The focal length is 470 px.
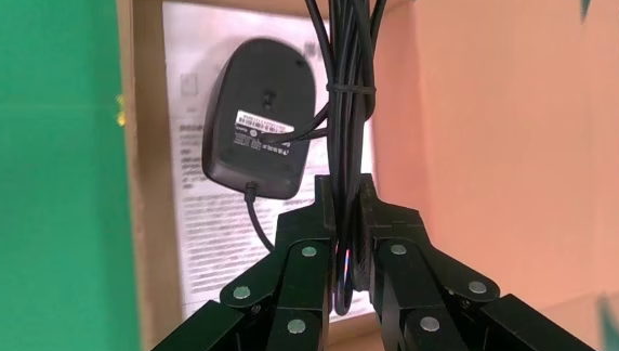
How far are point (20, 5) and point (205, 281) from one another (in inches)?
6.58

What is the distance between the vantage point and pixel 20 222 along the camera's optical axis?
226 millimetres

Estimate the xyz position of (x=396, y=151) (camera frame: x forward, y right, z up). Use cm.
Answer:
(32.6, 6.0, 1.7)

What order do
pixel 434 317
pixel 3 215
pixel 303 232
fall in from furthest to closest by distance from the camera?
1. pixel 3 215
2. pixel 303 232
3. pixel 434 317

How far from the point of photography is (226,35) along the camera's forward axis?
277 mm

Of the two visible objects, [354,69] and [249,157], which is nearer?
[354,69]

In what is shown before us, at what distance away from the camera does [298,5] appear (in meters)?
0.291

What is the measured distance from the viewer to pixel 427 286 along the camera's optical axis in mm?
100

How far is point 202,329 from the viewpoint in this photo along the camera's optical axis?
90 mm

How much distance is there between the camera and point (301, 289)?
100 mm

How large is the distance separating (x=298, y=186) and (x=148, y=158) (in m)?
0.081

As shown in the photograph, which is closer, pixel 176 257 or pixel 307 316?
pixel 307 316

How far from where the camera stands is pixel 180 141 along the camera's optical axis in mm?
261

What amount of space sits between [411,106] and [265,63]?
110mm

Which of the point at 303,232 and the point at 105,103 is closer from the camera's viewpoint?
the point at 303,232

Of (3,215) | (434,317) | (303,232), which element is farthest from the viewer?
(3,215)

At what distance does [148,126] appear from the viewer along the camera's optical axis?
25.0 cm

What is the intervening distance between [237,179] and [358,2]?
143 millimetres

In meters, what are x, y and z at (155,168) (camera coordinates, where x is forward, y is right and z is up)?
(0.251, -0.082, 0.004)

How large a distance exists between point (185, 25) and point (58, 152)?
0.096 meters

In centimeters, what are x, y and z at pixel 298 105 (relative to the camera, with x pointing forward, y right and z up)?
(26.7, -0.6, 3.9)

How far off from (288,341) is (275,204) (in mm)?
198

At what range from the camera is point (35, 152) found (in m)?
0.231
